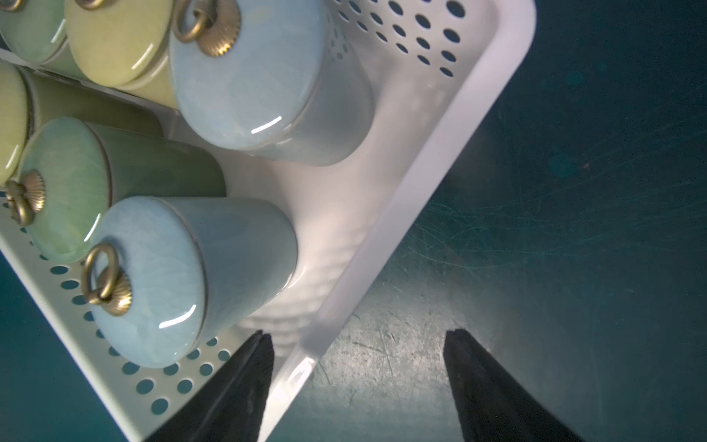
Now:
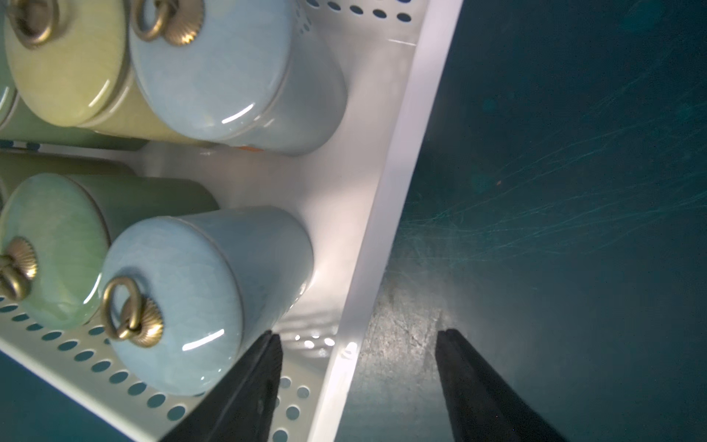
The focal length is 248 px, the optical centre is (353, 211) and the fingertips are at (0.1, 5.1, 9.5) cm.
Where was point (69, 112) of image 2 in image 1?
[109, 71]
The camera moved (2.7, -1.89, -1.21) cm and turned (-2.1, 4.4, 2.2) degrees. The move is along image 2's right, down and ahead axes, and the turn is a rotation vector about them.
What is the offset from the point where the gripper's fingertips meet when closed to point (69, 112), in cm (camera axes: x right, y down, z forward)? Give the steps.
Same point in image 1: (109, 71)
Lens distortion: small
Corrected for the turn = (109, 71) rotated by (2.1, -4.4, -2.2) degrees = (56, 57)
Parallax in y = 57 − 112 = -55 px
Pixels from centre = 57 − 211 = -154 px
Depth = (focal length × move down − pixels from centre × move ahead) ÷ parallax = (248 × (-1.89) − (-154) × (-1.21)) ÷ (-55) = (-468.72 − 186.34) ÷ (-55) = -655.06 ÷ (-55) = 11.9 cm
Right of the camera ≈ -13.7 cm
Down from the camera ≈ -4.4 cm
From the fingertips = (right, down, depth) − fingertips = (-13.7, -4.4, 11.9) − (0.1, 5.1, 9.5) = (-13.8, -9.5, 2.4) cm
Between the fingers? no
